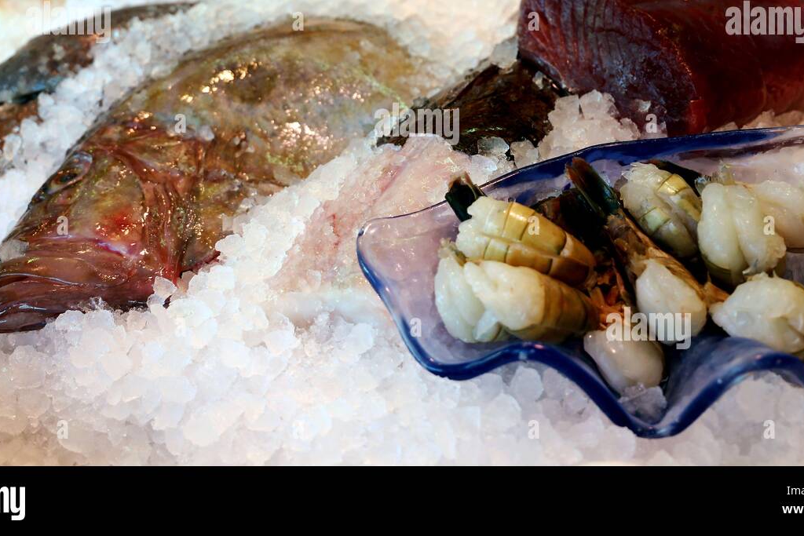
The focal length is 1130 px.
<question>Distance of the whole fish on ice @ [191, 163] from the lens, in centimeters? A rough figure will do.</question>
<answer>80 cm.</answer>
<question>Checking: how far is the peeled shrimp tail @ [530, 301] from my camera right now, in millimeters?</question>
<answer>The depth is 576 mm.</answer>
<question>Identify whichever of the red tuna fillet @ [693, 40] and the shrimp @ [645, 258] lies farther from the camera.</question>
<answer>The red tuna fillet is deeper.</answer>
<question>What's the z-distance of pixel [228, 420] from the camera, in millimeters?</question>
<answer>The camera is 659 mm from pixel [228, 420].</answer>
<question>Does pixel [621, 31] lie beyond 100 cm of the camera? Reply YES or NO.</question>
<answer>NO.</answer>
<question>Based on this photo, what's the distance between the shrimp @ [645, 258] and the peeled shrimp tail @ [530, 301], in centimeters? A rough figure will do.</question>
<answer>8 cm</answer>
